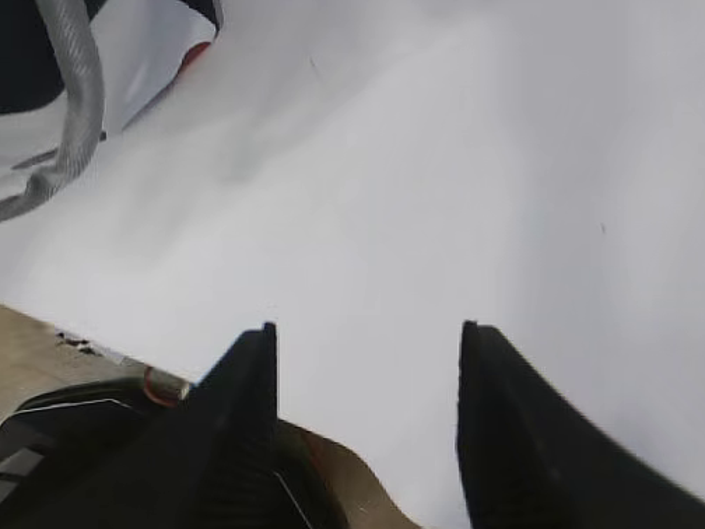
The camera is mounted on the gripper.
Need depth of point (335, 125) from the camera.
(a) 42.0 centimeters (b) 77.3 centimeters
a

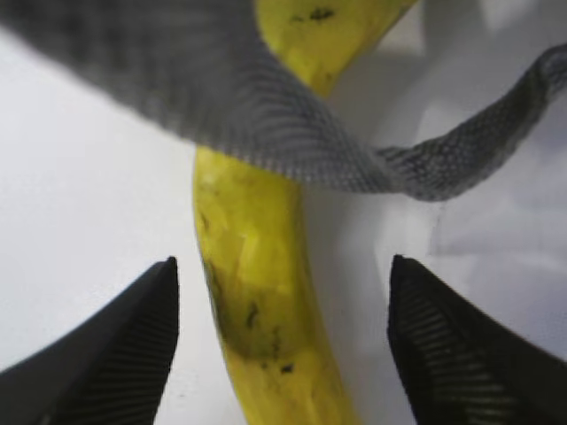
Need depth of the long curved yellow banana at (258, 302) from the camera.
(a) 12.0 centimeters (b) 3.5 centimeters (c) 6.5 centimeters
a

